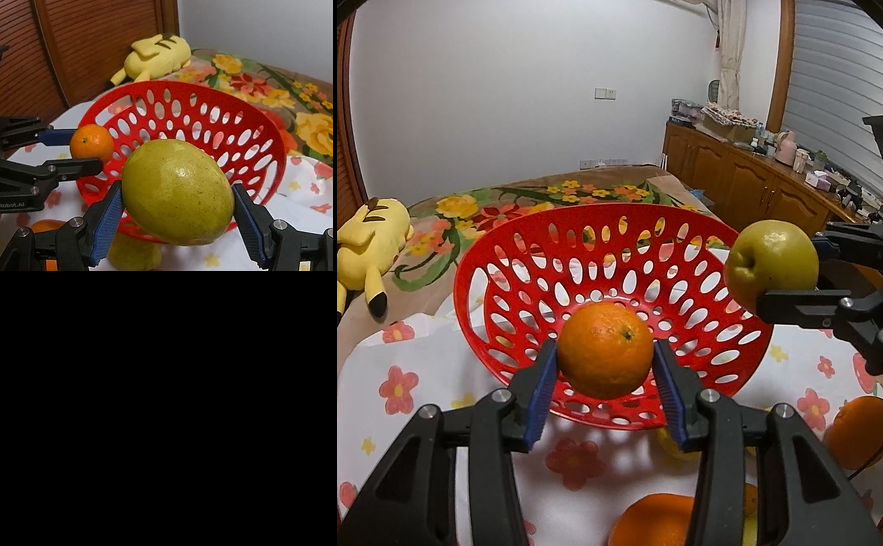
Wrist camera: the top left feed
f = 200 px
Input: Give the depth of the yellow-green fruit at pixel (178,192) relative to the camera. (in mm) Format: JSON
Output: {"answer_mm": 83}
Input: So how far away from us is the point at (313,60) in this picture in mm? Format: JSON
Output: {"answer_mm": 1379}
Input: Distance of the point at (142,184) from the lens in mm? Format: JSON
Output: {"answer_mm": 89}
